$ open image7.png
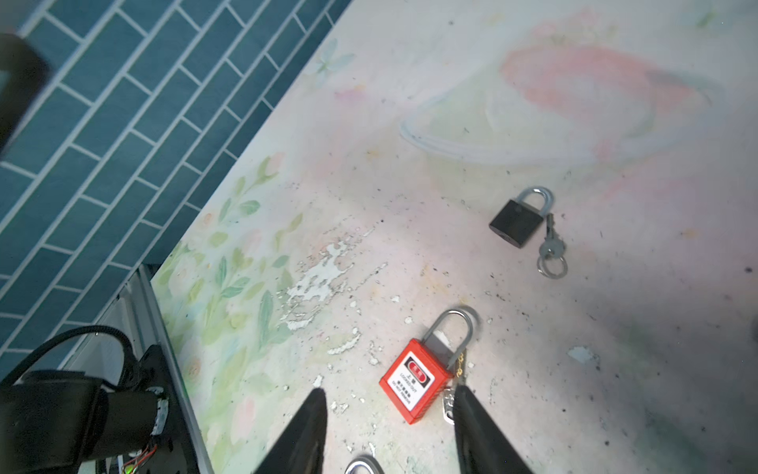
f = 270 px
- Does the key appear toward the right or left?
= right
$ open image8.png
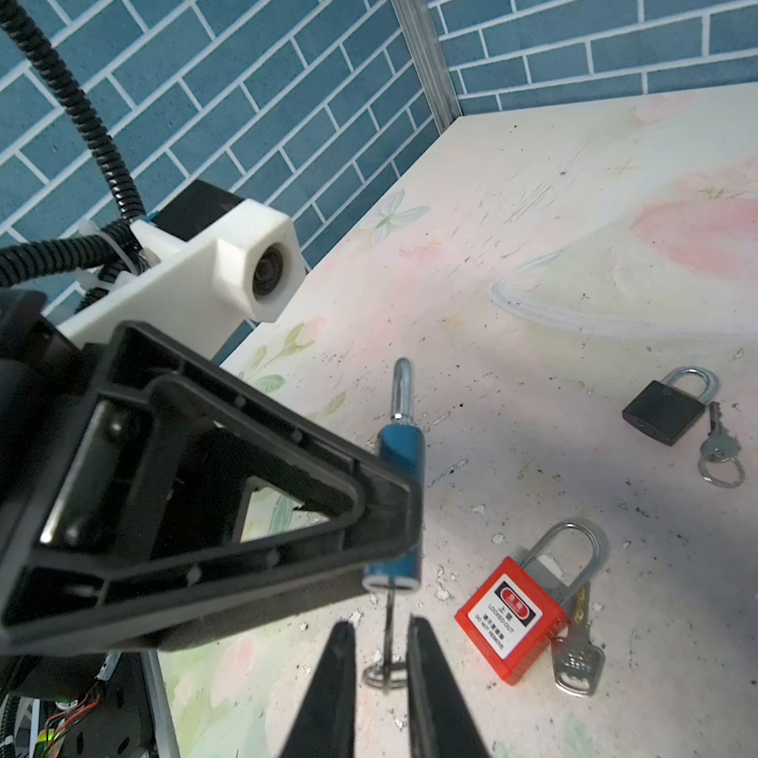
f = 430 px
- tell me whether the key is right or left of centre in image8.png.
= right
